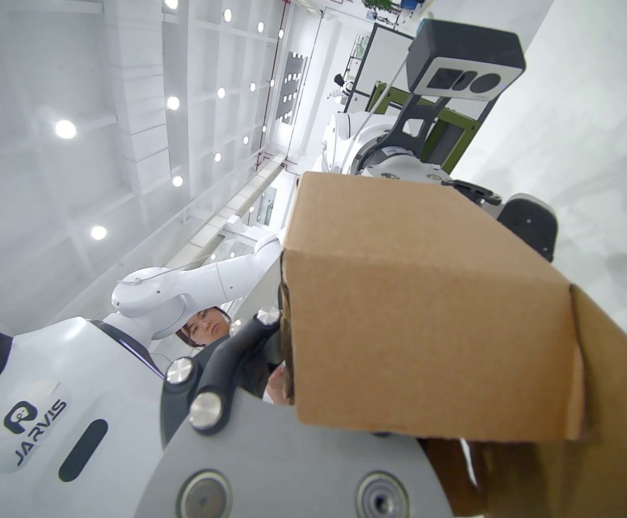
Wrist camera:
How do the point at 100,418 and the point at 231,356 compare, which is closer to the camera? Answer in a sentence.
Looking at the point at 100,418 and the point at 231,356, what sits nearer the lens is the point at 231,356.
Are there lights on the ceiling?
Yes, several lights are shining on the ceiling.
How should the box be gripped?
Hold it firmly by opposite sides, without squeezing hard enough to crush the cardboard.
Please report the distance between the lens and the carton @ 421,313. In feet, please. Answer in a sentence.
The carton @ 421,313 appears at a camera distance of 0.2 feet.
Which is nearer in depth, the point at 120,26 or the point at 191,278? Answer in a sentence.
Of the point at 120,26 and the point at 191,278, the shallower in depth is the point at 191,278.
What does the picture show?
A brown cardboard box is close to the camera, with white robot arms, a person's face and a bright ceiling with lights behind it.
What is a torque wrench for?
Tightening bolts to a set torque
